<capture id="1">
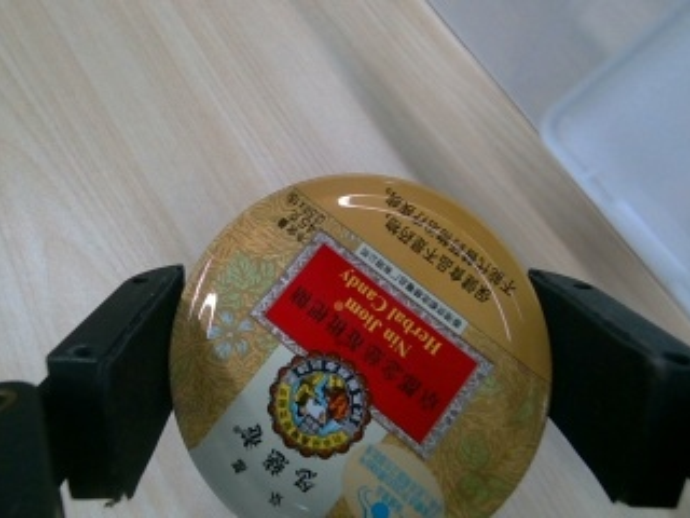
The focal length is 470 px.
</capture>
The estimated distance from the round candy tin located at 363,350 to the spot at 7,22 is one hundred eighty-eight millimetres.
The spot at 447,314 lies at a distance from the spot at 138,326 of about fifty-one millimetres.
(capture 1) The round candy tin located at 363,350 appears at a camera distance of eighty millimetres.
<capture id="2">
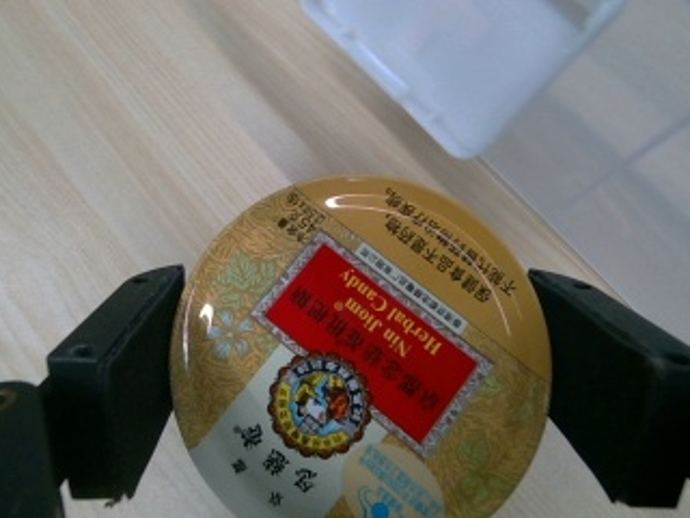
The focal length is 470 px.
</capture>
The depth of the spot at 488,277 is eighty-four millimetres.
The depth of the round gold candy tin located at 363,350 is eighty millimetres.
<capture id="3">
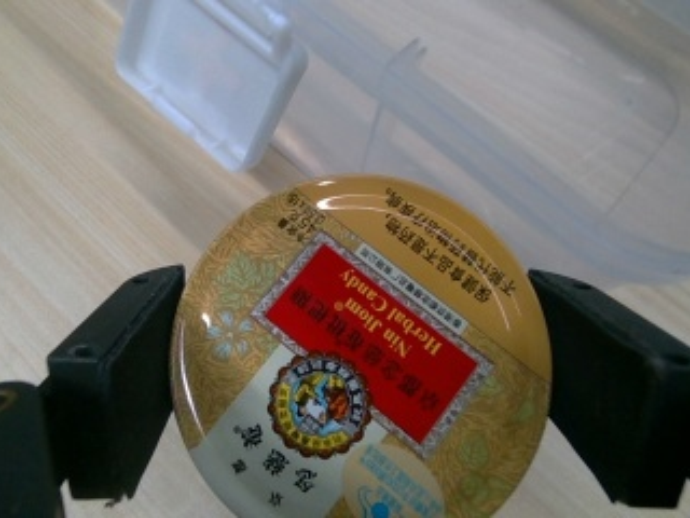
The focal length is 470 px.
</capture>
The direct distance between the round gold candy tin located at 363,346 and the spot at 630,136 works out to two hundred forty millimetres.
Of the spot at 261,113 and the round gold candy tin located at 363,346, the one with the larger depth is the spot at 261,113.
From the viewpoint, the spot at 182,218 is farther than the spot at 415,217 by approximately one hundred twenty-five millimetres.
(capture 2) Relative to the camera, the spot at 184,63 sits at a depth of one hundred eighty-one millimetres.
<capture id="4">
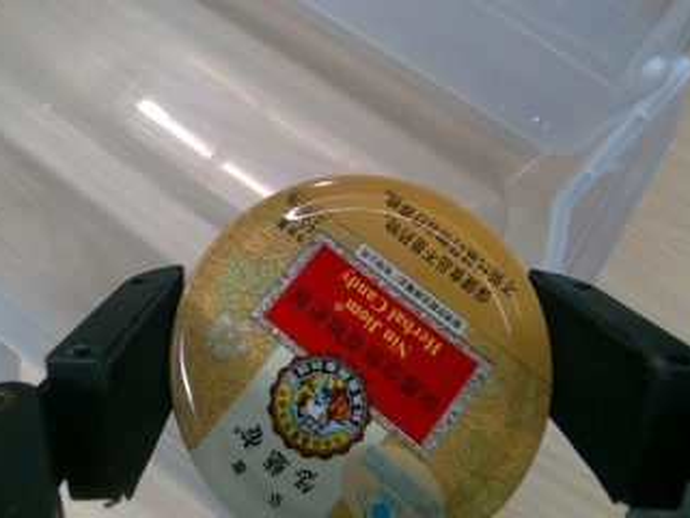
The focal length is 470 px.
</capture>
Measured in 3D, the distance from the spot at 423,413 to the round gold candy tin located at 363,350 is fourteen millimetres.
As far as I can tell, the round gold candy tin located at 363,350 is eighty millimetres from the camera.
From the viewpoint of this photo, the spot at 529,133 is two hundred sixty-seven millimetres away.
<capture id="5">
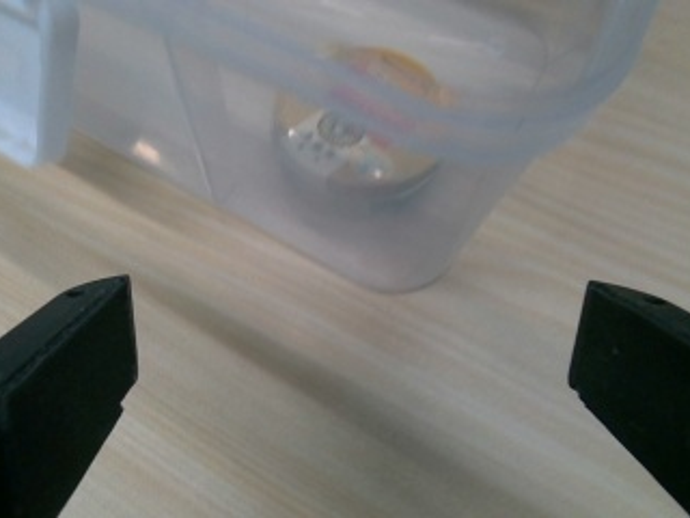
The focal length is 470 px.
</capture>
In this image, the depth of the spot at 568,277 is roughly one hundred ninety-two millimetres.
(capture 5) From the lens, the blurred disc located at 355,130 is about two hundred thirteen millimetres away.
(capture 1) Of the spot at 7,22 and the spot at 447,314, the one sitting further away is the spot at 7,22.
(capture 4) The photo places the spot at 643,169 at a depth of two hundred seventy-one millimetres.
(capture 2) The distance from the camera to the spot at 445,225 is eighty-five millimetres.
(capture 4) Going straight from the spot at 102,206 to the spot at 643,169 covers two hundred ninety millimetres.
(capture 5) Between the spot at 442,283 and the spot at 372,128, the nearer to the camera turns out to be the spot at 442,283.
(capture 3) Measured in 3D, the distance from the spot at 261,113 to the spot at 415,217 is eighty-nine millimetres.
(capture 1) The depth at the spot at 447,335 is eighty-one millimetres.
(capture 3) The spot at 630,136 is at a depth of two hundred fifty-five millimetres.
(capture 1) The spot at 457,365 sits eighty millimetres from the camera.
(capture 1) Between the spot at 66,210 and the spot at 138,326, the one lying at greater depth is the spot at 66,210.
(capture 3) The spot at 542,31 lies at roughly two hundred sixty-eight millimetres from the camera.
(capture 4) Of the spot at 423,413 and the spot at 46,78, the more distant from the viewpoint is the spot at 46,78.
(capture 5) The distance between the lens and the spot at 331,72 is two hundred twenty-six millimetres.
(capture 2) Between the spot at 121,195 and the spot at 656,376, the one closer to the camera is the spot at 656,376.
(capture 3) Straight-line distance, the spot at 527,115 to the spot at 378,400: two hundred seventeen millimetres.
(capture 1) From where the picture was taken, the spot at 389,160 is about one hundred sixty-three millimetres away.
